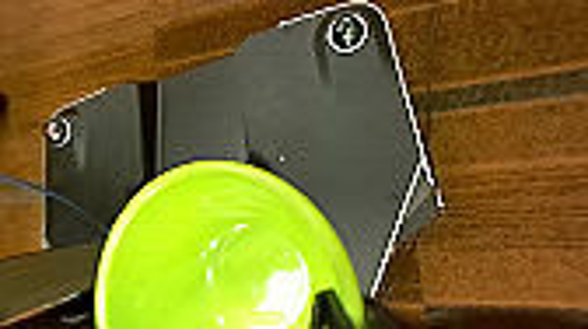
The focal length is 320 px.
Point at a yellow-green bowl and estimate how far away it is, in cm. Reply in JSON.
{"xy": [218, 253], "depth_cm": 16.9}
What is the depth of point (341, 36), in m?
0.433
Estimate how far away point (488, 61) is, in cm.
62.3
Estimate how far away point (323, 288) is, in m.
0.132
